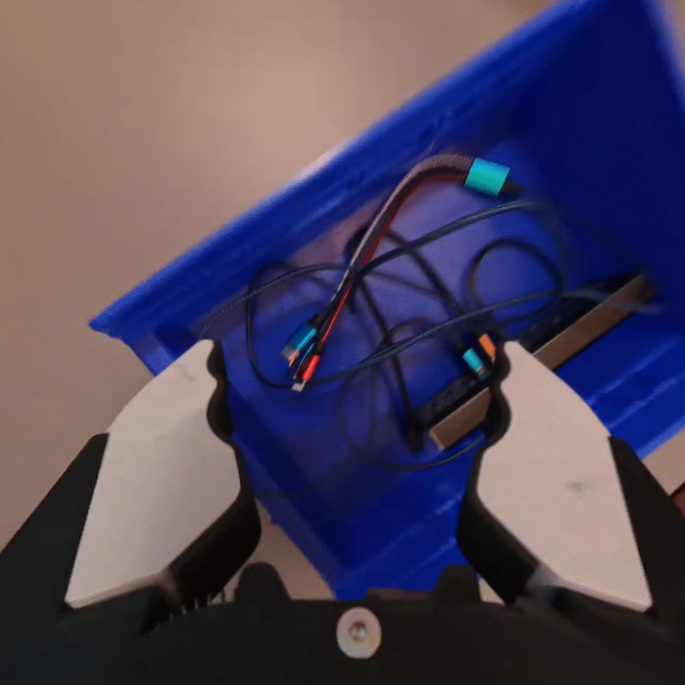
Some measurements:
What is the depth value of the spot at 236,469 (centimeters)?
Somewhere near 7.7 centimeters.
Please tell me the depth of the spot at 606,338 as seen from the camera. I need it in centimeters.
Roughly 29.0 centimeters from the viewpoint.
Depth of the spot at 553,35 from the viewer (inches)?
Depth: 7.3 inches.
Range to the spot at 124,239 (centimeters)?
The depth is 25.4 centimeters.
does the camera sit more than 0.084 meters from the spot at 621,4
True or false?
True
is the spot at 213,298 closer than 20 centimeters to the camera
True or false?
False
